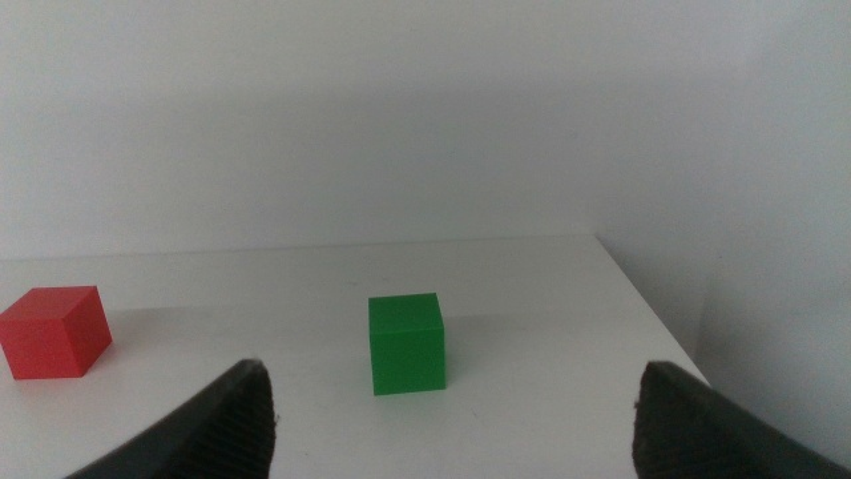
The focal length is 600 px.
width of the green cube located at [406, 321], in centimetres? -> 4.8 cm
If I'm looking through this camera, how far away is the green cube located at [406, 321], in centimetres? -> 40.3 cm
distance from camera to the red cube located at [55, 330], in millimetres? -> 429 mm
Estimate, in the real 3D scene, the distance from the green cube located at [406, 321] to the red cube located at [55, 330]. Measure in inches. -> 9.9 in
